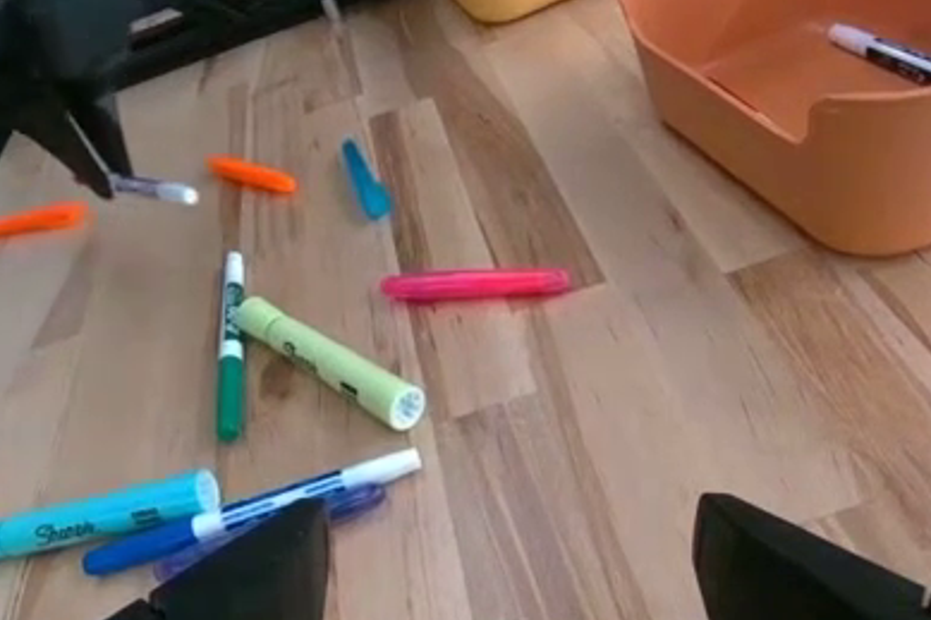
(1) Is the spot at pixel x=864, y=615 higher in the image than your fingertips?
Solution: No.
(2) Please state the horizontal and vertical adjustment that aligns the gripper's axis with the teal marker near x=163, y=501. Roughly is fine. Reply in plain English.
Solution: To center the teal marker near x=163, y=501 on the tool axis, the gripper moves 12 centimetres to the left and 9 centimetres down.
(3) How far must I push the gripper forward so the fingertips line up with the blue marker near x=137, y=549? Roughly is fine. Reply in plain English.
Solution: Along the tool axis, the blue marker near x=137, y=549 sits beyond the tool tip by 16 centimetres.
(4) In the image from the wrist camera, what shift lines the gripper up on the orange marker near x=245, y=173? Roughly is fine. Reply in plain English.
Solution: For the TCP to aim directly at the orange marker near x=245, y=173, the required in-plane correction is 14 centimetres to the left and 1 centimetre up.
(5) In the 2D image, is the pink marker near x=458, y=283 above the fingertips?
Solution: Yes.
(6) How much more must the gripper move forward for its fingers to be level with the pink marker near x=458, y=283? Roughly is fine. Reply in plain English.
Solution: Ignoring sideways offset, the pink marker near x=458, y=283 is ahead of the fingertips along the gripper's pointing direction by 25 centimetres.
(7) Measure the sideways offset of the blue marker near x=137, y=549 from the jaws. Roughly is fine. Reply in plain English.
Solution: The sideways correction needed to align the end effector with the blue marker near x=137, y=549 is 13 centimetres to the left.
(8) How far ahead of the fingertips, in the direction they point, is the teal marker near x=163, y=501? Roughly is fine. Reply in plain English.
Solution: Projected onto the approach axis, the distance from the fingertips to the teal marker near x=163, y=501 comes to 17 centimetres.
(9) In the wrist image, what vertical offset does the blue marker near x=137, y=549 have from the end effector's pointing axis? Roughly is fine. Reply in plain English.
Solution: The gripper's vertical error to the blue marker near x=137, y=549, expressed in its own frame, is 11 centimetres down.
